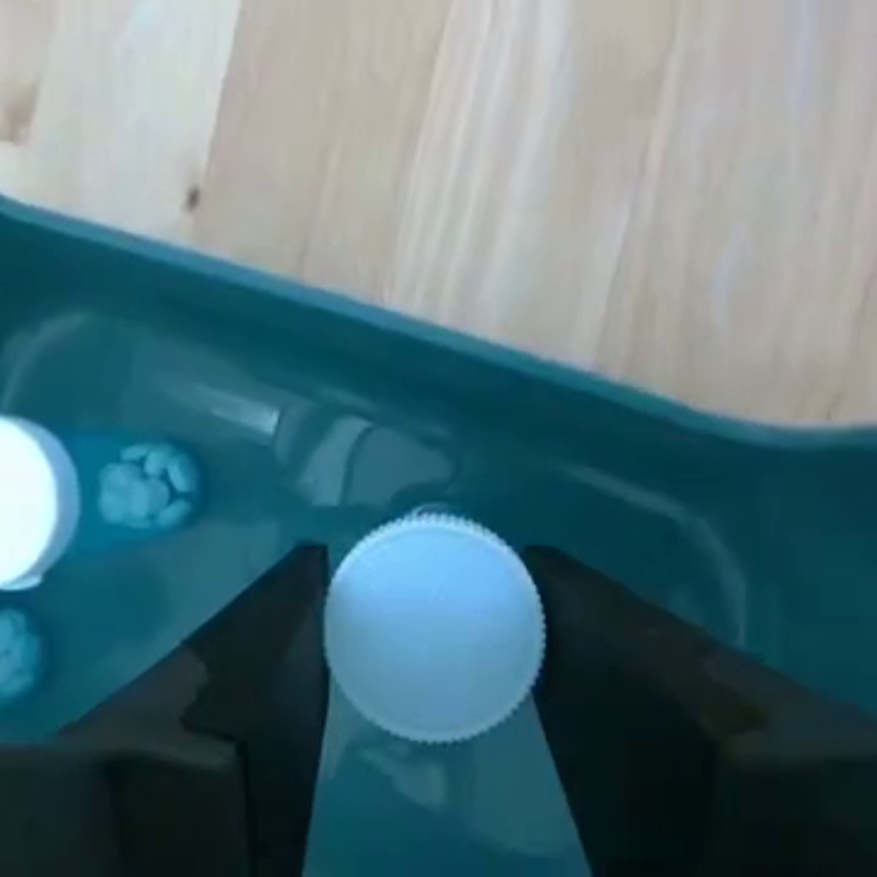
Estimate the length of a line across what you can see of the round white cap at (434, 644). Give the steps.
Real size ≈ 2.6 cm
Edge pixels: (434, 515), (434, 741)
Size in pixels = 741 − 515 = 226 px
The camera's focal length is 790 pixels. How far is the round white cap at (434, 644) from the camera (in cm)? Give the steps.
Depth = focal length × real size / size in pixels = 790 × 2.6 / 226 = 9.1 cm
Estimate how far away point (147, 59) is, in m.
0.181
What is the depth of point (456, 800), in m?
0.167
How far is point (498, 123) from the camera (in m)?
0.166
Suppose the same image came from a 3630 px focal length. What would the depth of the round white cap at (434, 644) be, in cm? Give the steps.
Depth = focal length × real size / size in pixels = 3630 × 2.6 / 226 = 41.8 cm
